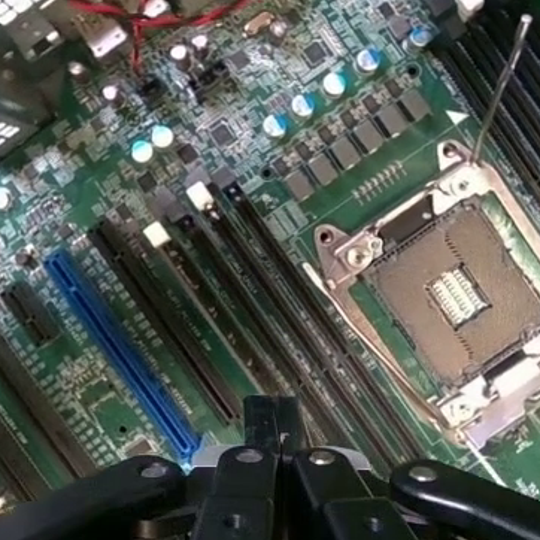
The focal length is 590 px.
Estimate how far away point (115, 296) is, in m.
0.226
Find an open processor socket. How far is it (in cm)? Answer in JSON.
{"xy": [460, 300], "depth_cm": 22.2}
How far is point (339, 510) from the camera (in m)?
0.089
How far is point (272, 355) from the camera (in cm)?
22.2
